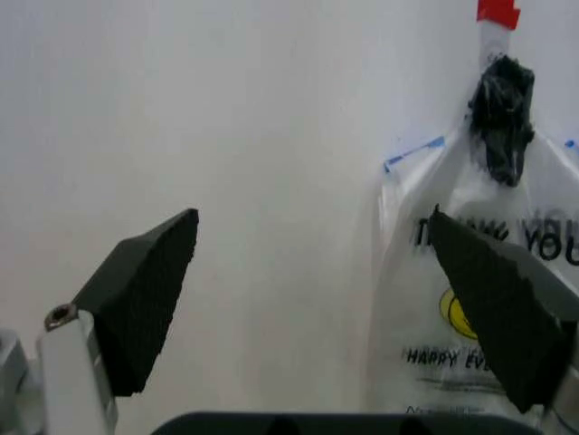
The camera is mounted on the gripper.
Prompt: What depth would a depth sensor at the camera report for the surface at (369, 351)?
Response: 16.6 inches

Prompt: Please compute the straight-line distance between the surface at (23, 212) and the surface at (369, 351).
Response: 21.0 inches

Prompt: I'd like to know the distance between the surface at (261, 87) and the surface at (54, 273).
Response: 14.9 inches

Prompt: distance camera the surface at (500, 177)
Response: 15.4 inches

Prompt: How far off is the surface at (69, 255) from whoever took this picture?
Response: 17.4 inches

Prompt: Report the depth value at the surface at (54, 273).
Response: 17.6 inches

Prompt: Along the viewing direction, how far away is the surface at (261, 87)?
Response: 16.4 inches

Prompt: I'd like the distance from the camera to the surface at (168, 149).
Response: 16.8 inches

